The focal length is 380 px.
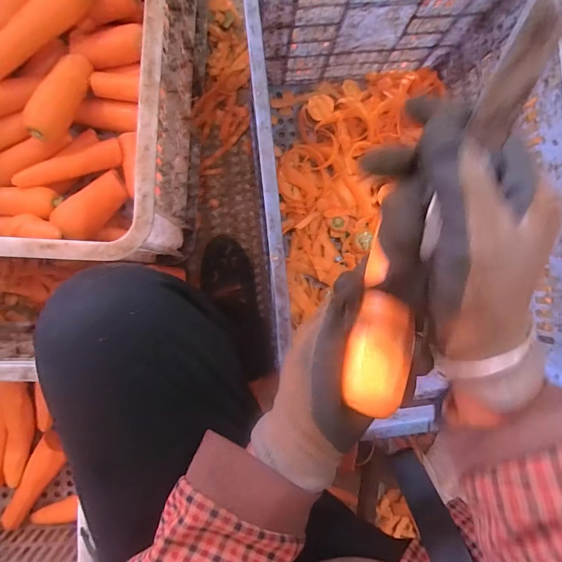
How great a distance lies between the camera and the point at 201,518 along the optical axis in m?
0.232

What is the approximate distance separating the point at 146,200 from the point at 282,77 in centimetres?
36.8

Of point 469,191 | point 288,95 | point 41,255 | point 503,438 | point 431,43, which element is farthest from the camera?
point 288,95

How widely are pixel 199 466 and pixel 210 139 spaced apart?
53.9 centimetres

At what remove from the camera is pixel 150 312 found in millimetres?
255

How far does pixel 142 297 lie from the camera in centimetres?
25.4

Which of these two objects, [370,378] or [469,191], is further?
[370,378]

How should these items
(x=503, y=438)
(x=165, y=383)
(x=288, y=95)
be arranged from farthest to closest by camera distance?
1. (x=288, y=95)
2. (x=165, y=383)
3. (x=503, y=438)

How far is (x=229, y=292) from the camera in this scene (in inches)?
23.96

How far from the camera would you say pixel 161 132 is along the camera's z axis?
17.87 inches

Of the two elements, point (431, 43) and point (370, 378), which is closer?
point (370, 378)

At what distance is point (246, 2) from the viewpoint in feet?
1.257

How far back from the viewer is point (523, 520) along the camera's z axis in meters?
0.214

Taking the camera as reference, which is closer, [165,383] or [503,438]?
[503,438]

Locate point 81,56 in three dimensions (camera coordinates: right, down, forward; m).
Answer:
(-0.276, -0.311, 0.530)

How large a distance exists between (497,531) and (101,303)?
0.277 m

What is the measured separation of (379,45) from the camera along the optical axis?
56.1 centimetres

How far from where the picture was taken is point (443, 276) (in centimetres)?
19.6

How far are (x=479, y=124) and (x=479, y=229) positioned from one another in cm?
6.4

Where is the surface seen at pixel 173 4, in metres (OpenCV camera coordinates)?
(-0.127, -0.327, 0.451)

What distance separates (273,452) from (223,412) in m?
0.047

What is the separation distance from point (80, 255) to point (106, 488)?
209 millimetres

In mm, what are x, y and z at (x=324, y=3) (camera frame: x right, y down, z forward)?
(51, -332, 457)
